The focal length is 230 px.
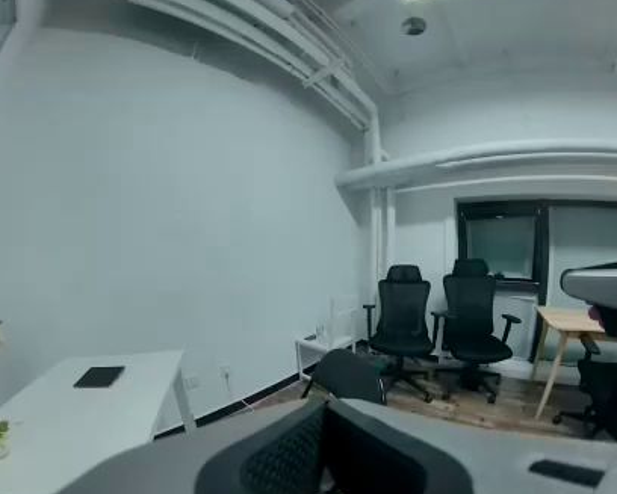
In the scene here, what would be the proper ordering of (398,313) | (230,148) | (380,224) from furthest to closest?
(380,224)
(398,313)
(230,148)

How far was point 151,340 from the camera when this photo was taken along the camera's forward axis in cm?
114.8

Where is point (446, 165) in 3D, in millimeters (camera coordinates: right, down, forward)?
(1241, -795, 1879)

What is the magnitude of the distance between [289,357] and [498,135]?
117.65 inches

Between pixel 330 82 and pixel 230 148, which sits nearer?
pixel 230 148

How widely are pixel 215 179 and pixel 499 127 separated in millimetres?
2628

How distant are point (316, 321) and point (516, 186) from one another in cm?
252.2

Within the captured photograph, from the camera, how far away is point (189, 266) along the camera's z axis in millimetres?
1388

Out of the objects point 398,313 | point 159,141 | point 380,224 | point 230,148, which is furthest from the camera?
point 380,224

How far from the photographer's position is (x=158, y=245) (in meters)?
1.255

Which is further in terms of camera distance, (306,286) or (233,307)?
(306,286)

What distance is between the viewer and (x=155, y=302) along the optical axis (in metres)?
1.202

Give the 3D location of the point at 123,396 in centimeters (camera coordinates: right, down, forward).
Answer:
(-58.3, 42.4, 49.8)

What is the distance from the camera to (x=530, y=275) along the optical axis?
1.890 meters

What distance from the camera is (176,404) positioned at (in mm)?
1155

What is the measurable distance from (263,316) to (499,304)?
8.196ft

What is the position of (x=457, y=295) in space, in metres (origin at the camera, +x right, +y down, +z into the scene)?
(1.443, 0.426, 1.906)

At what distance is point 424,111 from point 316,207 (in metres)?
1.668

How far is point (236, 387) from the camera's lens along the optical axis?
4.923ft

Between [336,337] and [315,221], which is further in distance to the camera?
[315,221]

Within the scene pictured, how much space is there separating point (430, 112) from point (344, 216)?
155.4 centimetres

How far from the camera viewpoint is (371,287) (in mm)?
2574

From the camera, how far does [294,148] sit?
2.151m
